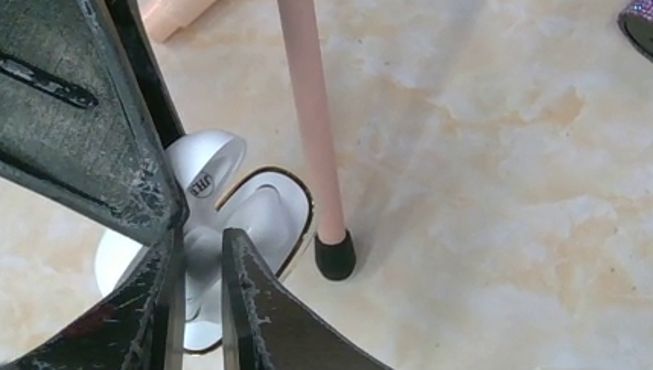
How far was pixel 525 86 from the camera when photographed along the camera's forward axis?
1.128ft

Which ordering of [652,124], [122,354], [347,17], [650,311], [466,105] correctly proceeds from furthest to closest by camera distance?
[347,17]
[466,105]
[652,124]
[650,311]
[122,354]

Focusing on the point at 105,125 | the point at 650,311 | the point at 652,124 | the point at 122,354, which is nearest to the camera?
the point at 122,354

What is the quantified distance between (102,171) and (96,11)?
0.037 metres

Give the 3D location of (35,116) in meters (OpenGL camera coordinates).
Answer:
(-0.068, 0.016, -0.146)

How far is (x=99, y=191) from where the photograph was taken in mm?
146

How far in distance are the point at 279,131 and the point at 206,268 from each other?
0.758ft

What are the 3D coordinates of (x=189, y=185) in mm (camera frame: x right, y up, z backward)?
(-32, 0, -151)

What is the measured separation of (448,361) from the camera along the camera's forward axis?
31.8 cm

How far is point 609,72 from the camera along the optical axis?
1.097 feet

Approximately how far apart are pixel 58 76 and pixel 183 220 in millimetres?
45

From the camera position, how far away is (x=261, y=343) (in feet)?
0.278

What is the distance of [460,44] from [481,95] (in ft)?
0.104

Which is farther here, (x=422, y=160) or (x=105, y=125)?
(x=422, y=160)

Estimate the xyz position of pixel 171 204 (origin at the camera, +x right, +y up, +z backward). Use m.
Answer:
(-0.035, -0.004, -0.146)

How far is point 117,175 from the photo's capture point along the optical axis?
14.6 cm

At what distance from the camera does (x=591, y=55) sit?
0.339 meters

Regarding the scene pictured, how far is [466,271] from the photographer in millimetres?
327

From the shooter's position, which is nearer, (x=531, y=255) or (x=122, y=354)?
(x=122, y=354)

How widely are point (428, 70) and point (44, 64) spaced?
0.815 feet

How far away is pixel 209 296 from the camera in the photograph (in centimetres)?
15.7

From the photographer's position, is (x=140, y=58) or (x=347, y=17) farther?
(x=347, y=17)
